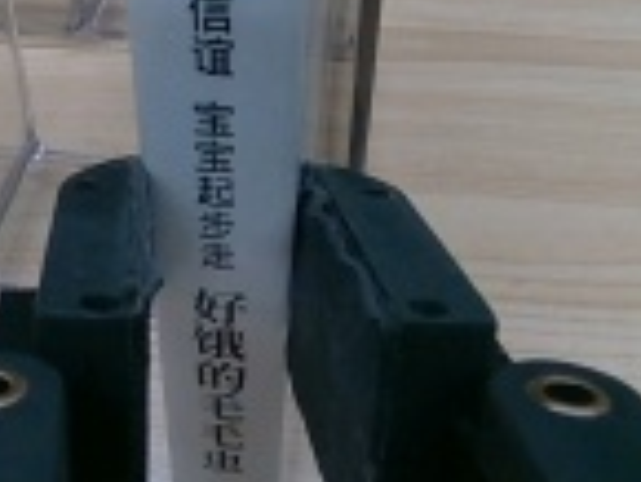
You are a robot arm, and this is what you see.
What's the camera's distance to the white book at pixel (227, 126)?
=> 9.0 cm
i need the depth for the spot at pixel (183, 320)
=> 10.9 cm
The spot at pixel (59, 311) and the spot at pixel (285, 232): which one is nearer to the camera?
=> the spot at pixel (59, 311)
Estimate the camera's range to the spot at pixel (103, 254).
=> 8.3 cm
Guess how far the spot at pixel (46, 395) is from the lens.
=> 6.9 cm
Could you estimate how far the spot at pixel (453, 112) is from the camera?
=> 25.7 cm
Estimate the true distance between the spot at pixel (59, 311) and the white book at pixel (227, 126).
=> 2.5 cm
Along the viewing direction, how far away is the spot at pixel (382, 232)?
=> 9.1 cm
